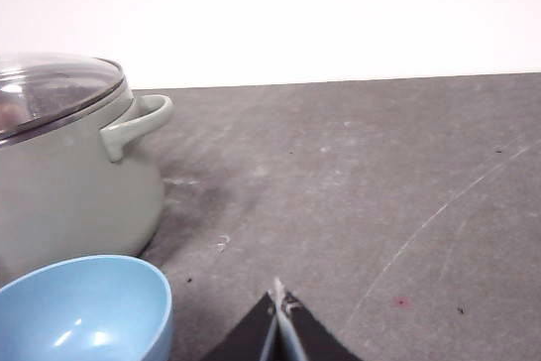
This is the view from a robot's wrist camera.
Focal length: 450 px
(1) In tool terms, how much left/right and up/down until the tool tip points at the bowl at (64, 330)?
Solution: left by 0.136 meters, down by 0.099 meters
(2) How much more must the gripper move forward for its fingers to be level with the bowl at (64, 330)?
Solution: ~0.124 meters
